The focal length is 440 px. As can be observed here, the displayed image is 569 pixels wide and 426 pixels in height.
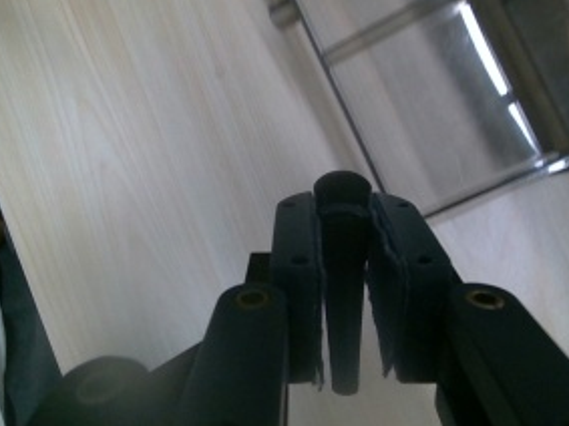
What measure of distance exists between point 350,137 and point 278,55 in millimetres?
56

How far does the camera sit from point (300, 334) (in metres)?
0.08

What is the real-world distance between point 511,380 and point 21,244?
270 millimetres

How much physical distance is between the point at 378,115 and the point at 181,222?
0.12 m

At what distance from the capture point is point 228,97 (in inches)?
8.88

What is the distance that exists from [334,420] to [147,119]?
18.4cm

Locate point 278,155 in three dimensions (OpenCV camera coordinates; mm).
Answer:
(-3, -29, 221)

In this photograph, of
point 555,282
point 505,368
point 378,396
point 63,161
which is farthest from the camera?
point 63,161

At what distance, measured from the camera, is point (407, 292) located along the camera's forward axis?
0.07m

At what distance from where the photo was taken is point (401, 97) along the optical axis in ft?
0.68

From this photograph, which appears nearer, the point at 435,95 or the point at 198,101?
the point at 435,95

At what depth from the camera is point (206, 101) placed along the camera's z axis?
0.749ft

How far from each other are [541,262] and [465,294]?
0.507 feet

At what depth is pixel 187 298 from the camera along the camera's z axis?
0.23 m

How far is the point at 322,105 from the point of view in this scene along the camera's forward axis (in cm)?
21.5

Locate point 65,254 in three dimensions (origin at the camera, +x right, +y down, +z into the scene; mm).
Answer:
(-122, 23, 249)

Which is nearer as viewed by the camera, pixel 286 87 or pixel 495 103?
pixel 495 103

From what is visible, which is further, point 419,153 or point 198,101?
point 198,101

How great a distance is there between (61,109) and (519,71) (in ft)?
0.77

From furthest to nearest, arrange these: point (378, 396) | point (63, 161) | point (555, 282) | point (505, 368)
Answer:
point (63, 161)
point (378, 396)
point (555, 282)
point (505, 368)

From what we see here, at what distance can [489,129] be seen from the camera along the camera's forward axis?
0.20 m

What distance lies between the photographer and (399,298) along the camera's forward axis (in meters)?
0.07

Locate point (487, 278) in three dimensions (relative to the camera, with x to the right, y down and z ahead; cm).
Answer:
(9.5, 3.1, 20.1)
